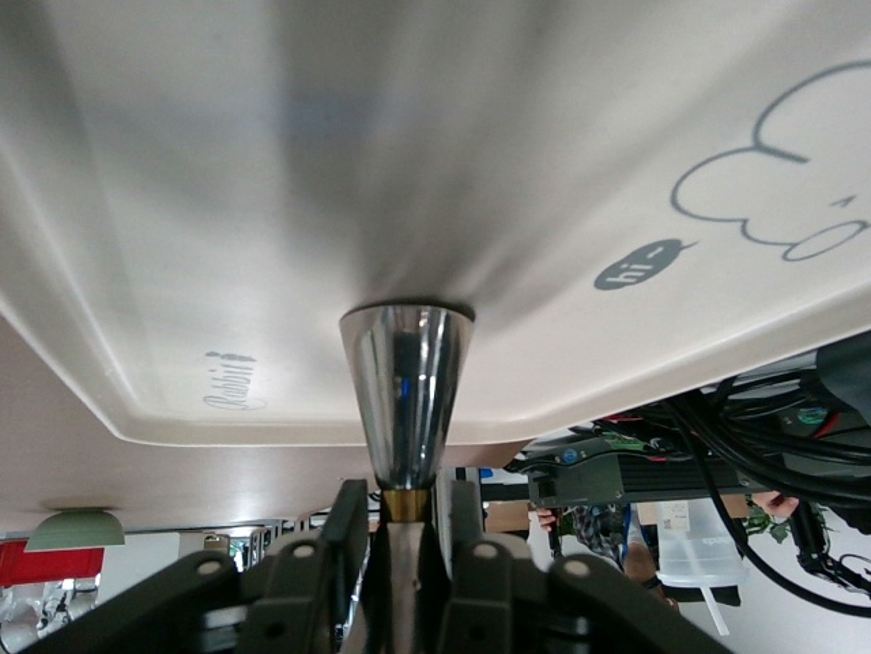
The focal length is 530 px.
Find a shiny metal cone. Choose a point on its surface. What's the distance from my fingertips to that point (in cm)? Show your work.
Where the fingertips would meet: pixel (406, 532), depth ~ 16.4 cm
Shiny metal cone: pixel (403, 348), depth ~ 14.6 cm
Ahead = object depth - fingertip depth = 14.6 - 16.4 = -1.8 cm
Right of the fingertips ~ 0.0 cm
Down from the fingertips ~ -5.8 cm
Total distance = sqrt(ahead**2 + right**2 + down**2) = sqrt((-1.8)**2 + 0.0**2 + (-5.8)**2) = 6.1 cm
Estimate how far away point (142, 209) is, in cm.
9.9
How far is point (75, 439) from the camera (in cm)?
29.6
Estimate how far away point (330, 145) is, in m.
0.087
